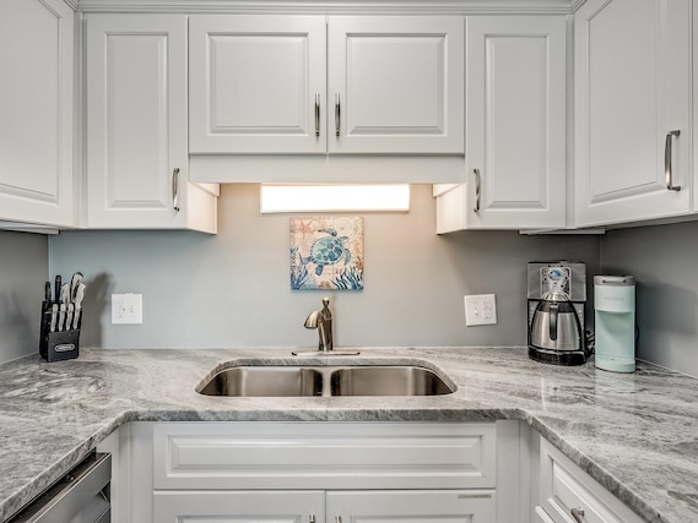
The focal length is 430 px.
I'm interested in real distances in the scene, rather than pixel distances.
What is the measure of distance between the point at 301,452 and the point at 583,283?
1.28m

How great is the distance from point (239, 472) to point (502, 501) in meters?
0.72

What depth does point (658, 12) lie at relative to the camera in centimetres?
117

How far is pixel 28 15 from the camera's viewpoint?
4.03 ft

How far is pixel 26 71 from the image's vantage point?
47.9 inches

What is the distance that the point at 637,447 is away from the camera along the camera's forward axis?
914mm

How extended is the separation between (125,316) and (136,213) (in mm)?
542

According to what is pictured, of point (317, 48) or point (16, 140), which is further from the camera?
point (317, 48)

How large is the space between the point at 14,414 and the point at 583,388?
1.55 metres

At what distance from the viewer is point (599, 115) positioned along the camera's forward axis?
1.42 meters

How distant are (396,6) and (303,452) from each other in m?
1.47

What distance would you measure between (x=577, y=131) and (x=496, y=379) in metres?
0.89

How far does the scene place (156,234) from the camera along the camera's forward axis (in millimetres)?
1789

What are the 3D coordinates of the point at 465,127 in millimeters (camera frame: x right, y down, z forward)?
(404, -465, 1519)

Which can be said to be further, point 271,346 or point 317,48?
point 271,346

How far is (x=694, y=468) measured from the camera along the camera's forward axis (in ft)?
2.72

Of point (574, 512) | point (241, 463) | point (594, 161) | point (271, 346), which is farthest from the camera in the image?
point (271, 346)

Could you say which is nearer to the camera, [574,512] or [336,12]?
[574,512]

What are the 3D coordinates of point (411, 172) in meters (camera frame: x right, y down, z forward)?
(0.22, -0.31, 1.53)

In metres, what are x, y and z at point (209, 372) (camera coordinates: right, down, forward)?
(-0.49, 0.39, 1.48)

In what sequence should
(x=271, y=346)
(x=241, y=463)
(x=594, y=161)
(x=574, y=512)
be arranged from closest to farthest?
(x=574, y=512) < (x=241, y=463) < (x=594, y=161) < (x=271, y=346)

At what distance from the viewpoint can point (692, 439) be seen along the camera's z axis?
957 millimetres

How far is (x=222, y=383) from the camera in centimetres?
162
